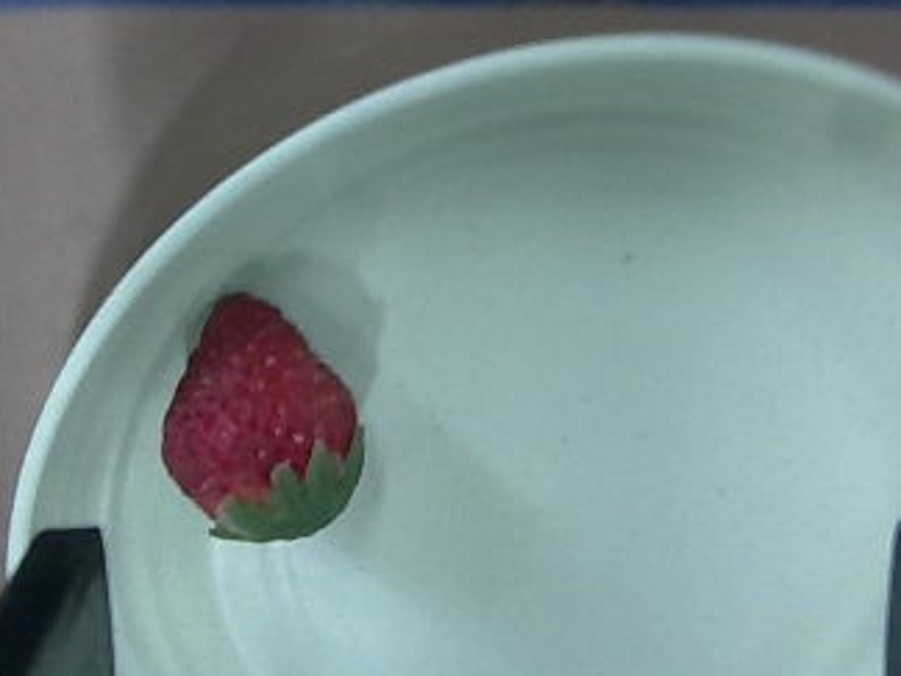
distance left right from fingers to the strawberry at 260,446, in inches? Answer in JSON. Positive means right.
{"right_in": -1.3}
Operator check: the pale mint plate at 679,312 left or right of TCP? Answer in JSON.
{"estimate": "right"}
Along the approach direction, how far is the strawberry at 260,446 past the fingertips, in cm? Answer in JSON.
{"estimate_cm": 3.7}
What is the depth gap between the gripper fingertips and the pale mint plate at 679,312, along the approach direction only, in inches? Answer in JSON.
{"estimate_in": 2.5}
